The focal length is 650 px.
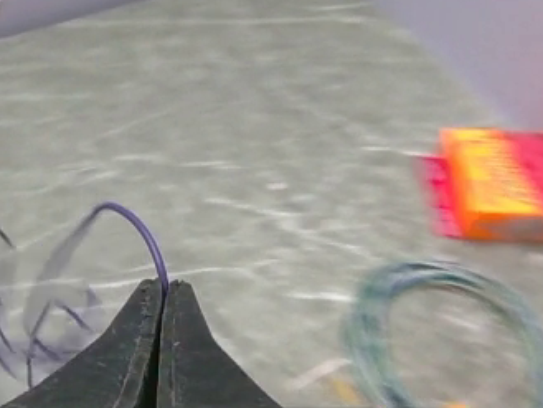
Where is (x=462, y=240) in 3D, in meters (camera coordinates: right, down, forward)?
(0.176, 0.034, 0.631)

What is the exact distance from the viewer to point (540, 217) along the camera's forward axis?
2.010ft

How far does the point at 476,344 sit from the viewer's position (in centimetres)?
56.4

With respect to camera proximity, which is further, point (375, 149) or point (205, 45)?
point (205, 45)

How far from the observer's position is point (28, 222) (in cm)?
57.2

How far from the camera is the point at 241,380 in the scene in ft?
0.292

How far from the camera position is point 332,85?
0.746 meters

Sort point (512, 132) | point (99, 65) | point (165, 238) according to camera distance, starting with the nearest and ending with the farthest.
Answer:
point (165, 238) < point (512, 132) < point (99, 65)

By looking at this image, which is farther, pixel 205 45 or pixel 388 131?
pixel 205 45

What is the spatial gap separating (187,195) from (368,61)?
295 mm

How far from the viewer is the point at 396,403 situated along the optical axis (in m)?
0.515

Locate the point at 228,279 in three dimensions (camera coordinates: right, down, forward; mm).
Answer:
(-38, 66, 566)

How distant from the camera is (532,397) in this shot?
539 mm

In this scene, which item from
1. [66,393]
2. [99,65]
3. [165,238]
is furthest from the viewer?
[99,65]

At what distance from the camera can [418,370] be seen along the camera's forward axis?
0.539 meters

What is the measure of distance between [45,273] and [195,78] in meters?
0.291

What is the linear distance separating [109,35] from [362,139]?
0.317 m

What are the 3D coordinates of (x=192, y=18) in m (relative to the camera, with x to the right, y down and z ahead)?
(-0.097, -0.225, 0.788)

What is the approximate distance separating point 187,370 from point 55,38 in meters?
0.721

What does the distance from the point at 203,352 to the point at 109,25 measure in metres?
0.727

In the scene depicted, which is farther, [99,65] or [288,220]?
[99,65]

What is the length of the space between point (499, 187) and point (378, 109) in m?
0.165

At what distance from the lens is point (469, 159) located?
2.107 ft
